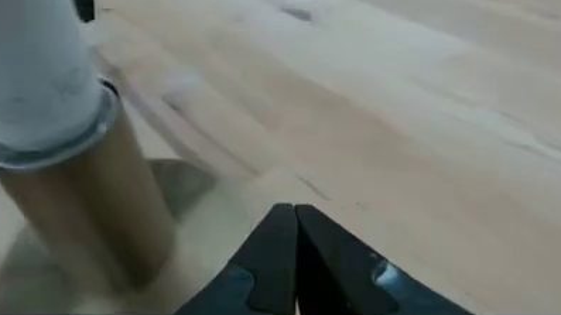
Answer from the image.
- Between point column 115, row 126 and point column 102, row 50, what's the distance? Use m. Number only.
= 0.22
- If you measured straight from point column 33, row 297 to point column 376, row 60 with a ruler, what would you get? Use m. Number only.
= 0.21
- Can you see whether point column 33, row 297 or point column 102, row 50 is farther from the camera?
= point column 102, row 50
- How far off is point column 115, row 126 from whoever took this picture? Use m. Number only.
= 0.13
